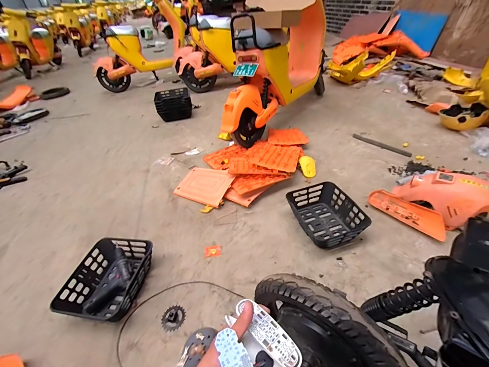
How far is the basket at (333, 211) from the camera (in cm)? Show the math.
Opposite edges: (305, 187), (350, 241)
Real size ≈ 33.3 cm
Size in the image = √((350 − 305)² + (241 − 187)²) = 70 px
Focal length ≈ 240 px
Depth = focal length × real size ÷ size in the image = 240 × 33.3 ÷ 70 = 114.2 cm
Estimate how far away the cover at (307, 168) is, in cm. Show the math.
Opposite edges: (307, 155), (307, 178)
Real size ≈ 13.7 cm
Size in the image = 178 − 155 = 23 px
Depth = focal length × real size ÷ size in the image = 240 × 13.7 ÷ 23 = 143.0 cm
